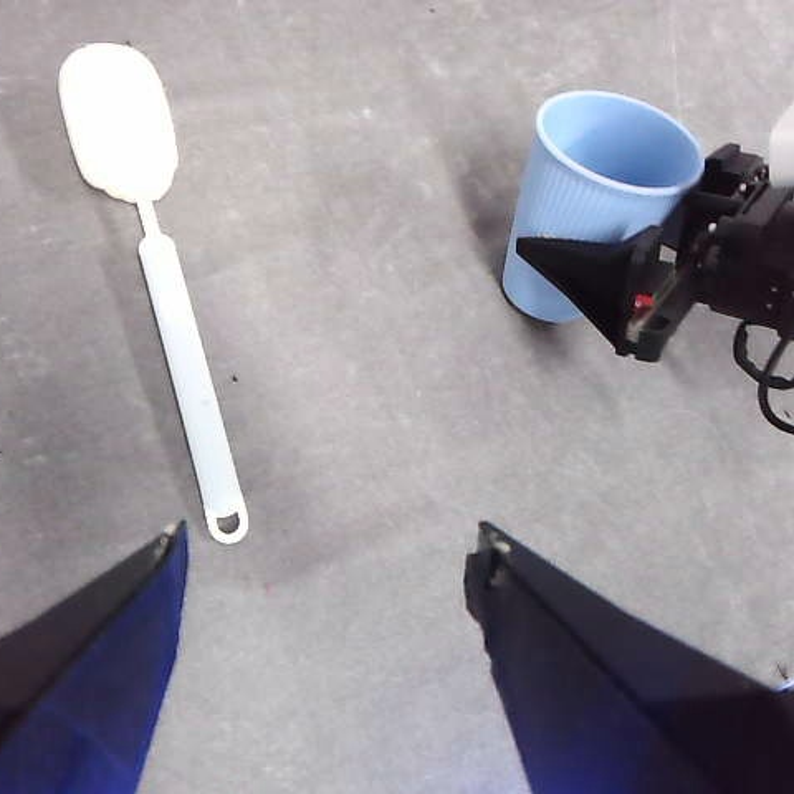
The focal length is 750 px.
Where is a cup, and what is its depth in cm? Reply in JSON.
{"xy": [602, 182], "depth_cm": 35.9}
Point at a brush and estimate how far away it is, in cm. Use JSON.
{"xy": [181, 356], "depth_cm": 37.9}
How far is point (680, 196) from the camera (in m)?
0.364
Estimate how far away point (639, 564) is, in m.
0.404
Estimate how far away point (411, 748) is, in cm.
33.8
